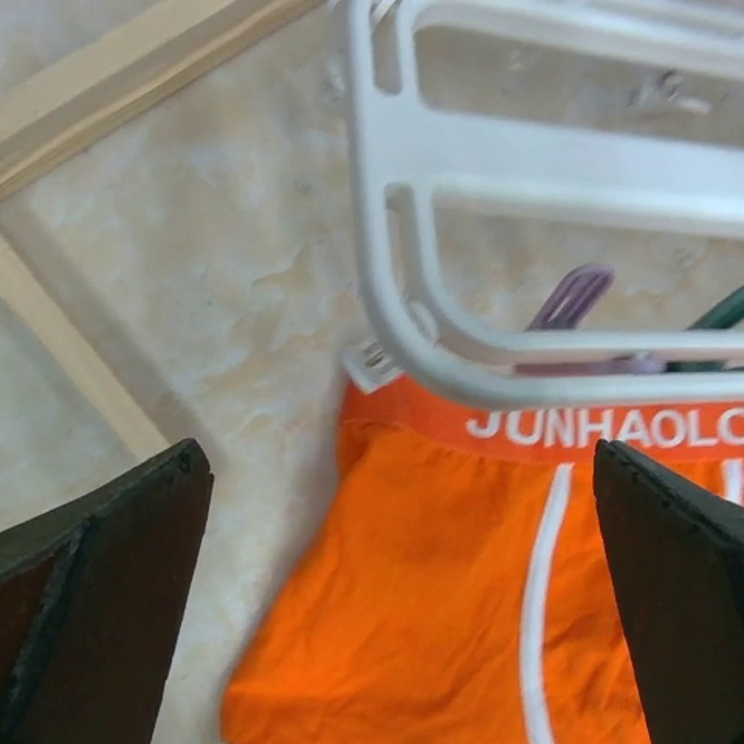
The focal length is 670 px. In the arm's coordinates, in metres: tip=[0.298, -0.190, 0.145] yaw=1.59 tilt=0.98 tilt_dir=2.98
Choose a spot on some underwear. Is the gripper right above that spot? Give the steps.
Underwear: at (440, 628)
Where the gripper would land: (317, 447)
Offset right in the image ≈ 0.052 m
Offset up in the image ≈ -0.075 m
Image right, in the arm's axes = (cos(yaw), sin(yaw)) = (cos(1.59), sin(1.59)) = (-0.019, 1.000)
Image up, in the arm's axes = (-sin(yaw), cos(yaw)) = (-1.000, -0.019)
Move = offset right × image right + offset up × image up = 0.052 × (-0.019, 1.000) + (-0.075) × (-1.000, -0.019) = (0.074, 0.053) m
Goal = tip + move = (0.298, -0.190) + (0.074, 0.053) = (0.372, -0.137) m
Distance to move = √(0.074² + 0.053²) = 0.091 m
Lined up (within 0.02 m)? 0.091 ≥ 0.02, so no
